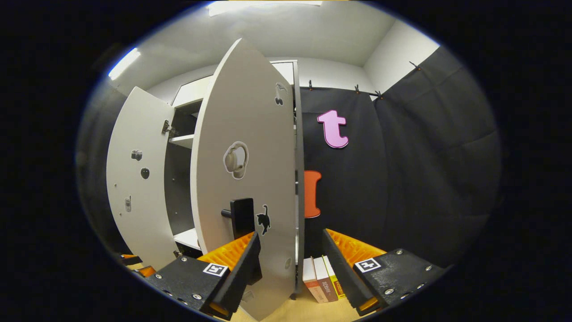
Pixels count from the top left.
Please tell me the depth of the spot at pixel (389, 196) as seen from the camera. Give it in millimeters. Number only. 681
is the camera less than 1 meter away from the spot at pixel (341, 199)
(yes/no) Yes.
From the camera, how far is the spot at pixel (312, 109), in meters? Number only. 0.837
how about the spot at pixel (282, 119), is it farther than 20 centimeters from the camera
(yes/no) Yes.
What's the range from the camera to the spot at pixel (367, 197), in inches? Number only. 28.4
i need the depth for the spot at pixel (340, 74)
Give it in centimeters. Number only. 125.1
